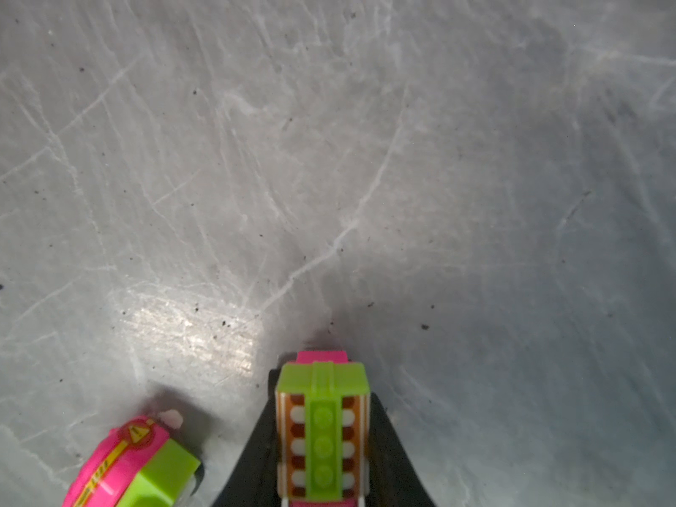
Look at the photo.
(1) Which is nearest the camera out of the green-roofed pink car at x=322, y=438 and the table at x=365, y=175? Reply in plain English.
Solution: The green-roofed pink car sits closer.
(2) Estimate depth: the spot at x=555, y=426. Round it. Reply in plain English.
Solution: The camera is 5 inches from the spot at x=555, y=426.
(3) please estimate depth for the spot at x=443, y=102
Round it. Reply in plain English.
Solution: About 4 inches.
